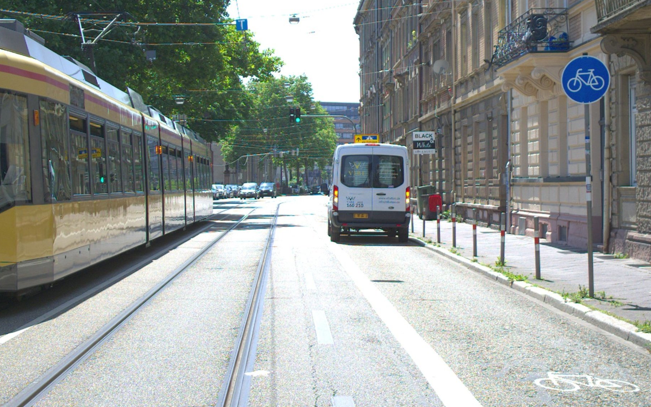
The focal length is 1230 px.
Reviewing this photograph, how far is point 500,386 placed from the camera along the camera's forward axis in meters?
9.42

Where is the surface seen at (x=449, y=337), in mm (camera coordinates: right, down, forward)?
(1243, 1324, 12286)

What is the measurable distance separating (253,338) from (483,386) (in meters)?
3.49

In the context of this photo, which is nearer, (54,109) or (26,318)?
(26,318)

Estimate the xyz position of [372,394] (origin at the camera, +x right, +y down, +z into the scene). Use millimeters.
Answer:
(336, 1370, 8905)

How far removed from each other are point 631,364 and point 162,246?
19.5 meters

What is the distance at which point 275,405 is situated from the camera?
8548 mm

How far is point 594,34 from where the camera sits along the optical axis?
25.7 m

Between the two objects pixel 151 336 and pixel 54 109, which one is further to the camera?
pixel 54 109

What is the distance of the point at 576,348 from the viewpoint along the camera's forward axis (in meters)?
11.7

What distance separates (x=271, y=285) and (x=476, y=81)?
24.4 m

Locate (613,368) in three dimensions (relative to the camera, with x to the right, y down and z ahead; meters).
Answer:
(2.45, 1.39, 10.50)

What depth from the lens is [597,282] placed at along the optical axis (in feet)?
58.7

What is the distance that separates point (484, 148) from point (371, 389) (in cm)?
3230

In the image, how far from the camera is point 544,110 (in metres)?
30.6

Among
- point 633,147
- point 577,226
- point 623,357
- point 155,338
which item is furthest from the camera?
point 577,226

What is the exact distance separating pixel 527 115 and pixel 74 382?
24840 millimetres

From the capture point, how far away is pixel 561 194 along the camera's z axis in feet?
95.2

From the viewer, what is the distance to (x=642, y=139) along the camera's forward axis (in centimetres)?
2319

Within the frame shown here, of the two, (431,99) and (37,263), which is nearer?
(37,263)

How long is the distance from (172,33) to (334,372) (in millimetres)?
39245

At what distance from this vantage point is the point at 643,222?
884 inches

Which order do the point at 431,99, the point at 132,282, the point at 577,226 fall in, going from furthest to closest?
the point at 431,99, the point at 577,226, the point at 132,282
